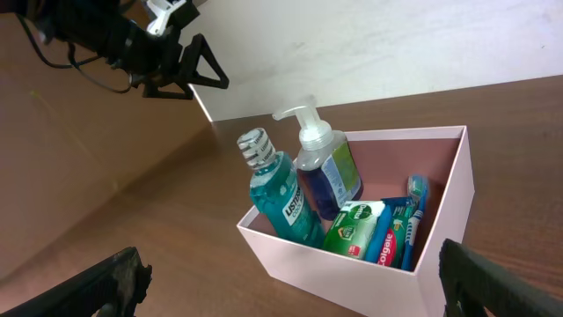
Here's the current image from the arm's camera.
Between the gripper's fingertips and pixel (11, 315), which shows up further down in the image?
pixel (11, 315)
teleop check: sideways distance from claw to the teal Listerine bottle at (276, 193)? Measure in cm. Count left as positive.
0.4
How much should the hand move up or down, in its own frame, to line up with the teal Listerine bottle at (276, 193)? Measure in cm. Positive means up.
-8.4
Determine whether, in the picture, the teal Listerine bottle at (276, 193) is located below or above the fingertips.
above
